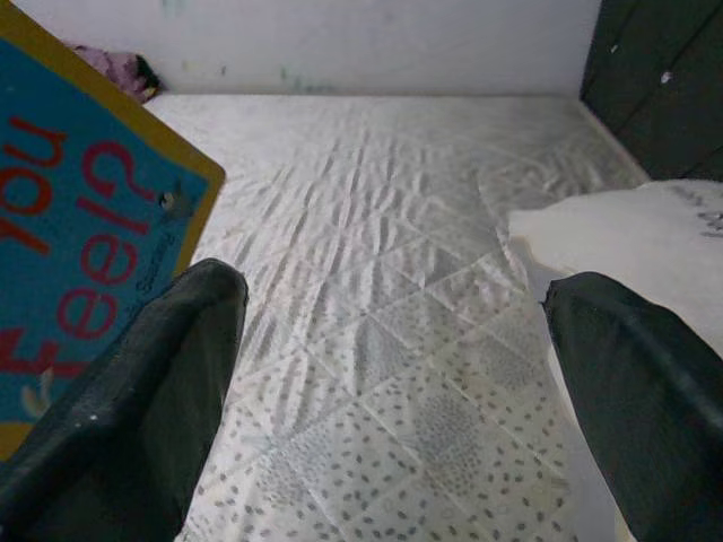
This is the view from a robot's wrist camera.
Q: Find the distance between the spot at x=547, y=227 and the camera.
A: About 611 mm from the camera.
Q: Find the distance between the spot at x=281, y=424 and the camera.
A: About 494 mm from the camera.
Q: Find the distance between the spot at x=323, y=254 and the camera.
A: About 735 mm from the camera.
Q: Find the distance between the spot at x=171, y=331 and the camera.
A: About 69 mm from the camera.
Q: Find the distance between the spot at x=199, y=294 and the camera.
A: About 80 mm from the camera.
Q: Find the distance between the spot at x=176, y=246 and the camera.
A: About 253 mm from the camera.
